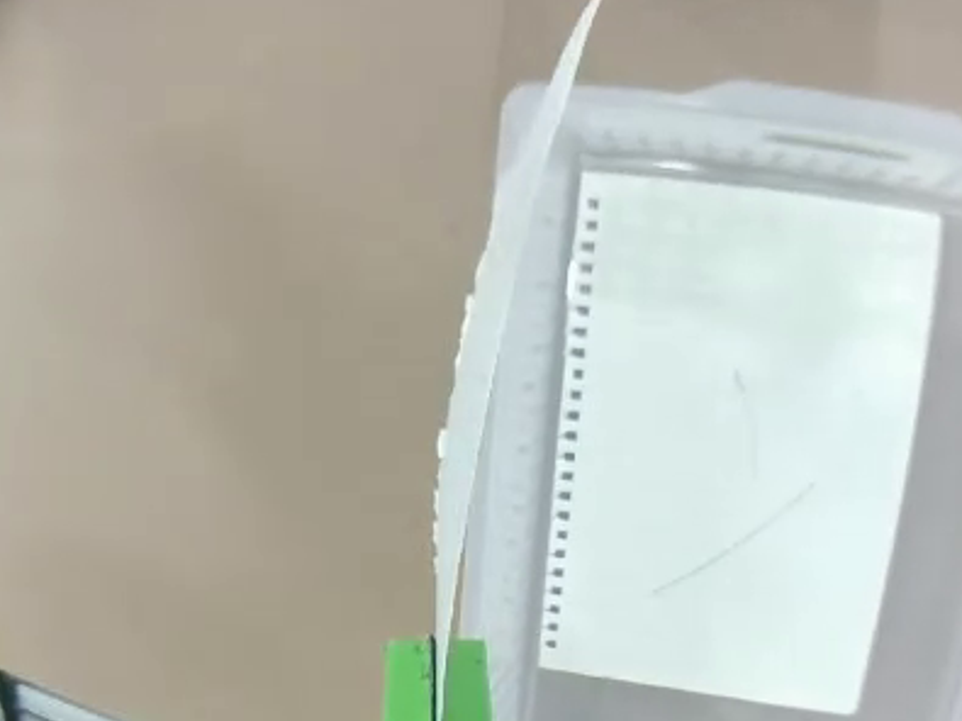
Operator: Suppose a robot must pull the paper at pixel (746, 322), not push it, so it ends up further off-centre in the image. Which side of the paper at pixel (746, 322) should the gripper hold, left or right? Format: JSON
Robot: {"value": "right"}
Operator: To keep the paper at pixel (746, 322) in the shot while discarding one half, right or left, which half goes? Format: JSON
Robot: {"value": "left"}
